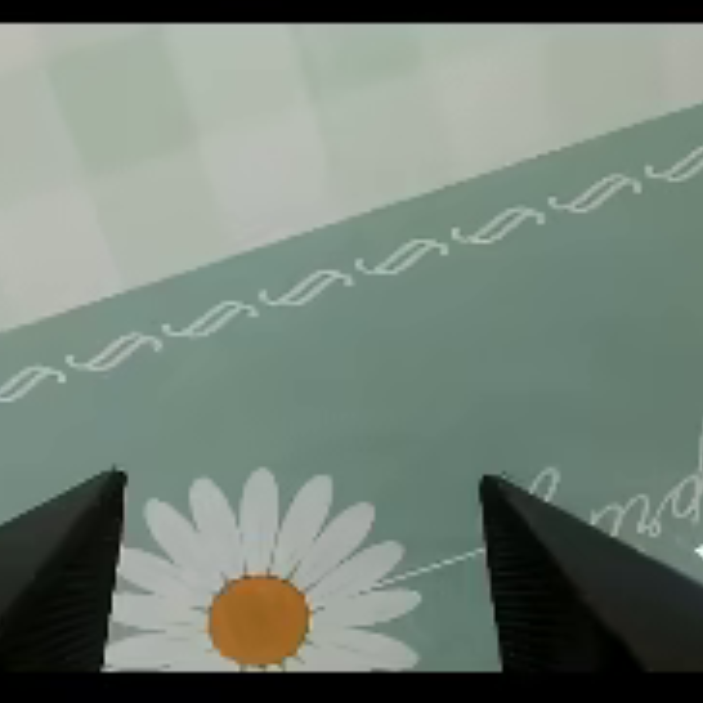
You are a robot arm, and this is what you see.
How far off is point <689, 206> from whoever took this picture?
33.0 cm
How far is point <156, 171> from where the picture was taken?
30.4 cm
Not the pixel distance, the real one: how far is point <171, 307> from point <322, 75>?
9.2 cm
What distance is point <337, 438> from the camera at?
33.1 cm
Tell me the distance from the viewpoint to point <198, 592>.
33.6 cm
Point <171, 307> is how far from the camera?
31.5 cm
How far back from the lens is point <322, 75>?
30.5 cm
